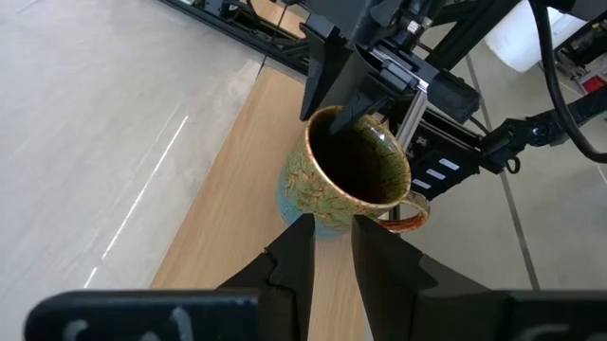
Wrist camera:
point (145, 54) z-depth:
46 cm
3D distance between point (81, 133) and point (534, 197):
287 cm
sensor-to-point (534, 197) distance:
236 cm
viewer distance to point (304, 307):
7 cm
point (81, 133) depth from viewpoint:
36 cm
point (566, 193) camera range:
263 cm
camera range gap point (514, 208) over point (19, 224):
190 cm
